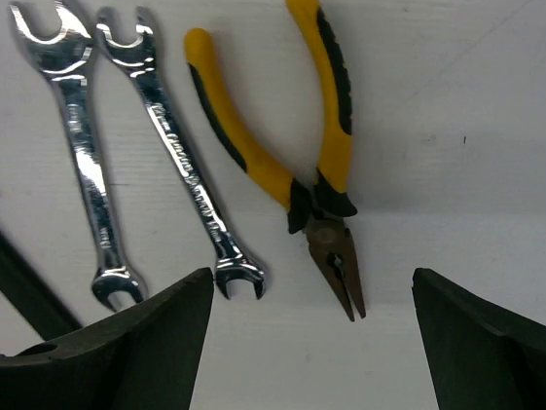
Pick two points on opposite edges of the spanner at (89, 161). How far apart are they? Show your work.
Real size ≈ 12.8 cm
Endpoints: (54, 35), (125, 291)
Size in pixels = √((125 - 54)² + (291 - 35)²) = 266 px
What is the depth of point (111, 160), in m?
0.180
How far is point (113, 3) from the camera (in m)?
0.151
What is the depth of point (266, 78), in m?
0.163
